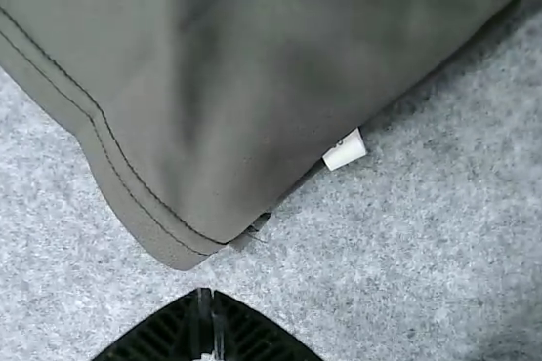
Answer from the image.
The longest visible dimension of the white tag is 1.5 centimeters.
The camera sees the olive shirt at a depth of 15.8 centimeters.
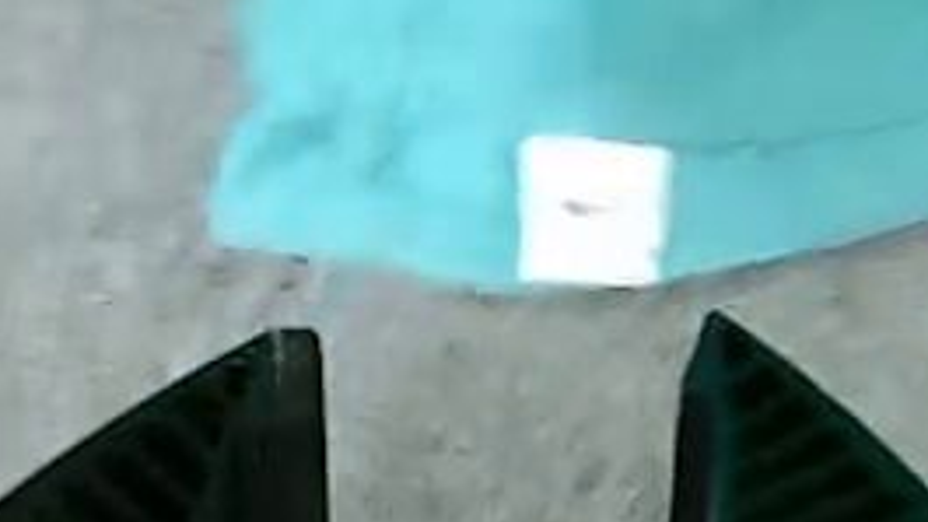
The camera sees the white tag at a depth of 19.2 centimeters.
